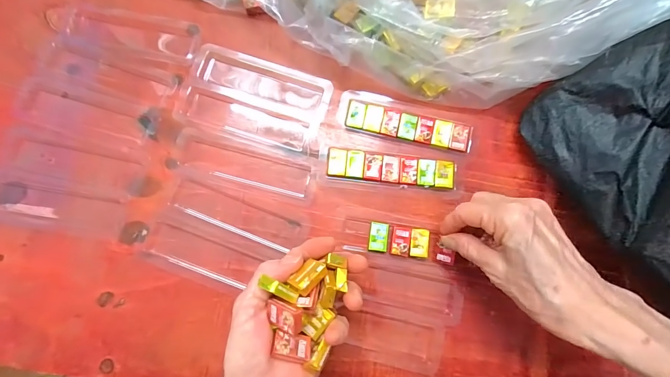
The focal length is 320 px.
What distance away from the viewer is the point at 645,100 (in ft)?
0.798

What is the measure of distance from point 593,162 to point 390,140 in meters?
0.167

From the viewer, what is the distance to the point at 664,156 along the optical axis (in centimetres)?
24.0

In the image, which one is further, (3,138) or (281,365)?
(3,138)

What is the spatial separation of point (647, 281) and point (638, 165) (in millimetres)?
91

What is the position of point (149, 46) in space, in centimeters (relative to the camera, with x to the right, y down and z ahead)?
(-19.4, -14.8, 33.3)

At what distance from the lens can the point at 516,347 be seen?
11.34 inches

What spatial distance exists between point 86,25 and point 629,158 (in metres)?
0.522

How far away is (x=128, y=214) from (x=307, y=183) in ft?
0.561

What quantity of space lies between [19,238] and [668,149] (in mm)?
556

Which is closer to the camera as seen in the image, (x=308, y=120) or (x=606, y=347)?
(x=606, y=347)

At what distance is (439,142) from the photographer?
0.311m

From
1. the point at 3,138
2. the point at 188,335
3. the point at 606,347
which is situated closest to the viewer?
the point at 606,347

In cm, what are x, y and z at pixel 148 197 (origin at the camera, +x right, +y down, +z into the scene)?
(-17.9, 0.8, 30.5)

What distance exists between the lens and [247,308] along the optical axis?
21.2 centimetres

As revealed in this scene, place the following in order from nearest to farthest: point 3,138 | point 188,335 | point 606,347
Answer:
1. point 606,347
2. point 188,335
3. point 3,138

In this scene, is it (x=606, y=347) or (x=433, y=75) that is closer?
(x=606, y=347)

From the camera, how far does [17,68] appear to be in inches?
13.09

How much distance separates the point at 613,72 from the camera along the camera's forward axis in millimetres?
254

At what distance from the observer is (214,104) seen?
1.058 ft

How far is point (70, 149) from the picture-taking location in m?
0.321

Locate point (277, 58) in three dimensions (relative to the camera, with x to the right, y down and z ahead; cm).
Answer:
(-6.1, -13.8, 33.8)

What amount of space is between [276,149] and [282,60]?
0.100 metres
